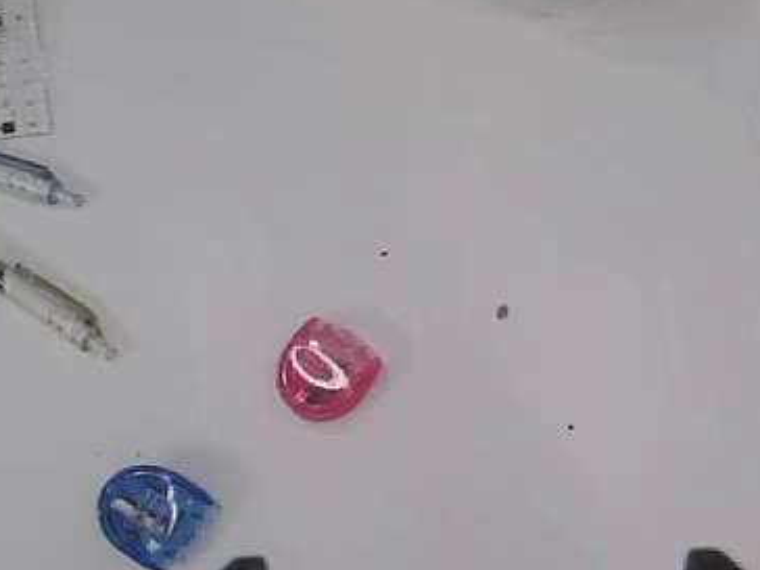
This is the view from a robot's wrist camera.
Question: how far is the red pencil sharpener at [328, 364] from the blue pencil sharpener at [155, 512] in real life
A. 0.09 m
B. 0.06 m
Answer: A

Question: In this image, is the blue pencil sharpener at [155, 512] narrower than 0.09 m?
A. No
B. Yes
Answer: B

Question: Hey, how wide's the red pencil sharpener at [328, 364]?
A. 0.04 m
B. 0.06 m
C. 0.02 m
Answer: A

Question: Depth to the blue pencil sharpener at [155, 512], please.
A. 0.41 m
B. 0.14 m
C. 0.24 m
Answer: A

